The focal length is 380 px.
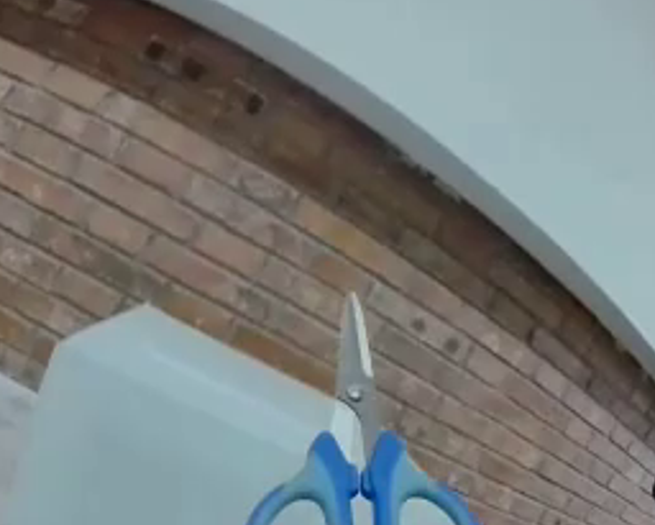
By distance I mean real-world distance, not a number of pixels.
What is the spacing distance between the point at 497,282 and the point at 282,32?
584 mm

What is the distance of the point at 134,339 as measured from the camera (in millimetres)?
369

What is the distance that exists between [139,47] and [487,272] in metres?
0.75

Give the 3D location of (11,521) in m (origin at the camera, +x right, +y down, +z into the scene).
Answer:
(-0.306, 0.229, 0.246)

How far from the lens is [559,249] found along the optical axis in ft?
2.10

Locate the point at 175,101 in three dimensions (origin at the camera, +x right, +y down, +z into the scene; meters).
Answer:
(-0.248, -0.278, 0.627)

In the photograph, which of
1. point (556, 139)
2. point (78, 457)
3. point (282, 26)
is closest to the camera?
point (78, 457)

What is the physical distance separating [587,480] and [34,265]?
54.50 inches

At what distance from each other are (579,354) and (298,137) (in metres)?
0.78

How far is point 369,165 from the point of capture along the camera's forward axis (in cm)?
69.7

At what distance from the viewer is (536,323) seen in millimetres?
782

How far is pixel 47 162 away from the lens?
0.58m

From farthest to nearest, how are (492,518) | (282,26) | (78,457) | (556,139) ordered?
(492,518) → (556,139) → (282,26) → (78,457)

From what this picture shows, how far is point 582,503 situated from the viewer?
844 mm

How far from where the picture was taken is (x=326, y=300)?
0.68 metres

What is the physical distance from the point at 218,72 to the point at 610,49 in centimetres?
73.1

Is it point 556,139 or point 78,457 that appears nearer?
point 78,457

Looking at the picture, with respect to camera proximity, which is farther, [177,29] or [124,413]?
[177,29]

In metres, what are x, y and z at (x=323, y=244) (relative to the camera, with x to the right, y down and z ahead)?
(-0.006, -0.032, 0.677)

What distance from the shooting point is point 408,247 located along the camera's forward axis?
71.2cm

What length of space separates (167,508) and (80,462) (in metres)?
0.09

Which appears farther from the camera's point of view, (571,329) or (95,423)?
(571,329)

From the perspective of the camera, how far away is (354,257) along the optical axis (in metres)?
0.69
